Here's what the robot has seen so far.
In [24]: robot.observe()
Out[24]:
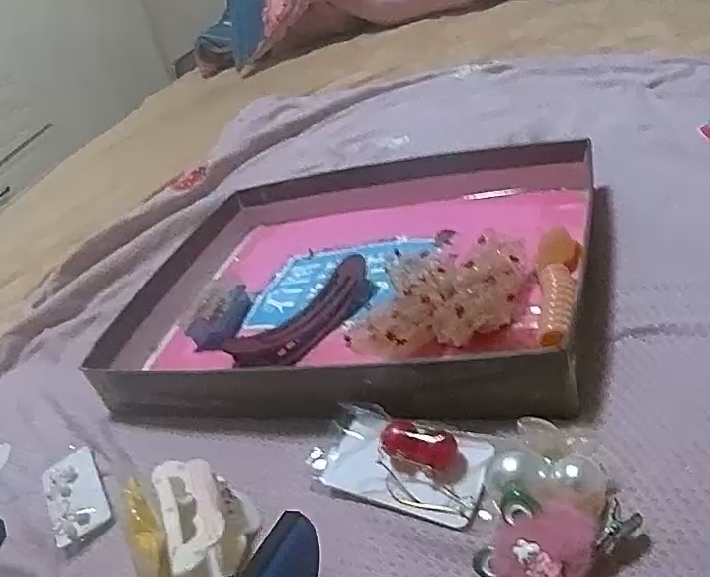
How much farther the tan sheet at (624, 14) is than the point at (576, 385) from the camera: sixty-three centimetres.
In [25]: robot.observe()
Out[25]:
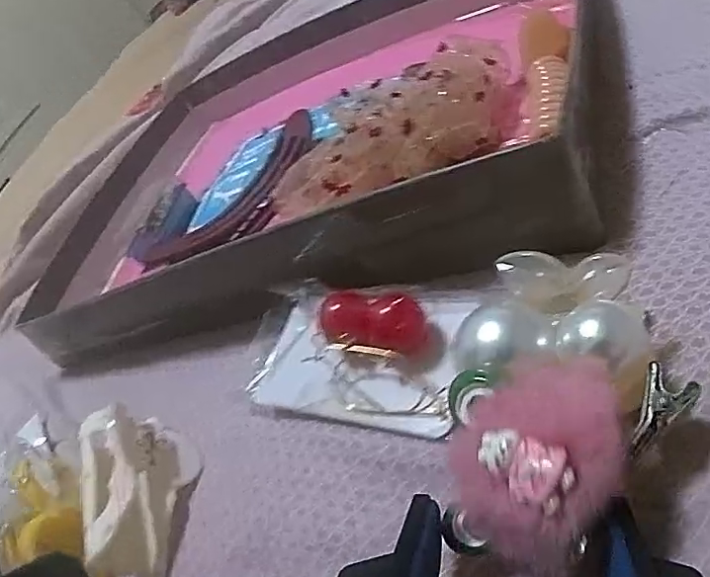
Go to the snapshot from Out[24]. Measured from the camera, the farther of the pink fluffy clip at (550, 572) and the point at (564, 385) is the point at (564, 385).
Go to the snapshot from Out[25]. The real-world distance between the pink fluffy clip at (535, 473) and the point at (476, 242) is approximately nine centimetres.
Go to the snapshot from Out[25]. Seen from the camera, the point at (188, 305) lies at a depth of twenty-four centimetres.
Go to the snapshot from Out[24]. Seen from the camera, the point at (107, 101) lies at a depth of two hundred sixty-one centimetres.
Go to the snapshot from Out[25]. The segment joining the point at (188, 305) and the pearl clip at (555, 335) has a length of sixteen centimetres.
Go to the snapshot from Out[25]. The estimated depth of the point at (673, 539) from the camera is ten centimetres.
